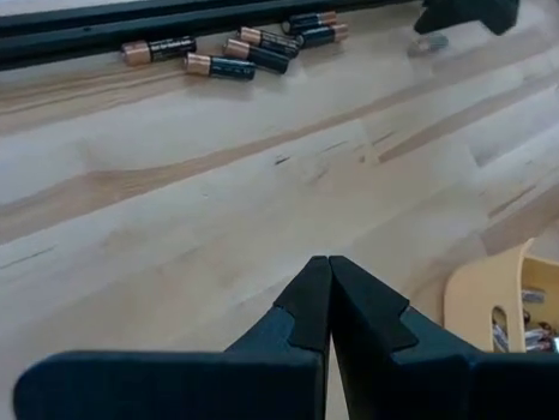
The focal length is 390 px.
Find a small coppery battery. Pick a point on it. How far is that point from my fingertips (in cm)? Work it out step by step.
Where the fingertips would meet: at (333, 275), depth ≈ 11.0 cm
Small coppery battery: at (142, 53), depth ≈ 25.2 cm
Ahead = object depth − fingertip depth = 25.2 − 11.0 = 14.2 cm
Right of the fingertips ≈ -11.2 cm
Down from the fingertips ≈ -12.0 cm
Straight-line distance = √(ahead² + right² + down²) = √(14.2² + (-11.2)² + (-12.0)²) = 21.7 cm
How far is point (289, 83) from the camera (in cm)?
30.6
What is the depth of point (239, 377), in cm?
3.4
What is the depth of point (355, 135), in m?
0.323
